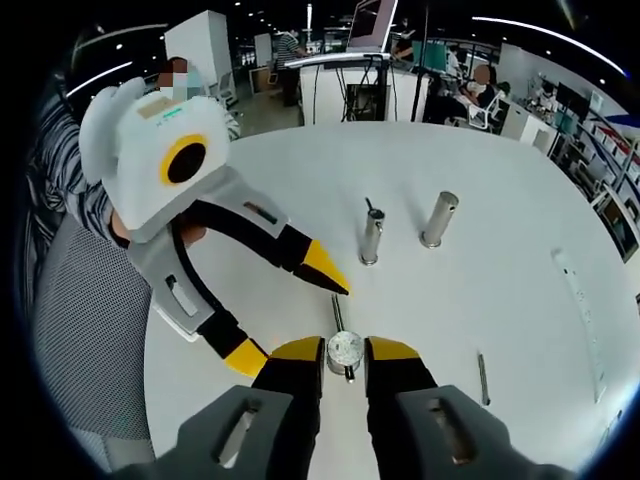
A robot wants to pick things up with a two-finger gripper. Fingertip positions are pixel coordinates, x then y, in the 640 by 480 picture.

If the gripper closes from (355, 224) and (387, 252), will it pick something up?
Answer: Yes

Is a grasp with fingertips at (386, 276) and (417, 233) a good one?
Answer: No

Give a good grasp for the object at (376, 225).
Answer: [[351, 259], [388, 221]]

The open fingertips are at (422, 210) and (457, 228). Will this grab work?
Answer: Yes

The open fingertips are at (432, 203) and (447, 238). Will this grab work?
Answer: Yes

